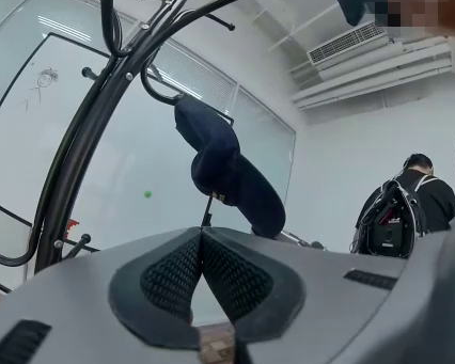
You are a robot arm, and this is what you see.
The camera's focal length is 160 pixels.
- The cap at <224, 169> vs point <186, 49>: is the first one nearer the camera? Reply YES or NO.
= YES
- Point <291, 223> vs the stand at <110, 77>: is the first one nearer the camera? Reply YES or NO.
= NO
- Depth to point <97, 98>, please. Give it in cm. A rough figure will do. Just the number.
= 14
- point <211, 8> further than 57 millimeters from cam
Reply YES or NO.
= YES
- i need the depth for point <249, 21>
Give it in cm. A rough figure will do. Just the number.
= 152
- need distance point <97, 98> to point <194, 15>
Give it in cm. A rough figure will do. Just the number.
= 18
